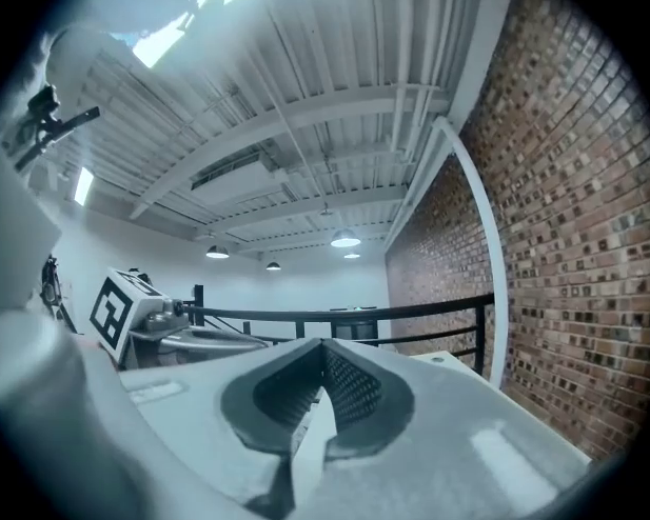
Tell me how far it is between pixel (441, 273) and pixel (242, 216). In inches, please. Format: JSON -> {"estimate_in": 156.4}
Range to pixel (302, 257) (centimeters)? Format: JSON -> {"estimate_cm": 563.3}
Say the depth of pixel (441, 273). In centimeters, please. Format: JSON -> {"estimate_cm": 179.3}
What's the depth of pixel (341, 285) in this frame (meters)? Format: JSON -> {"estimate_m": 5.363}
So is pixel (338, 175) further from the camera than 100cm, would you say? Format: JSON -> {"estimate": true}
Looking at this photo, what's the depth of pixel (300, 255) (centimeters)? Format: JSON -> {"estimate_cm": 565.0}
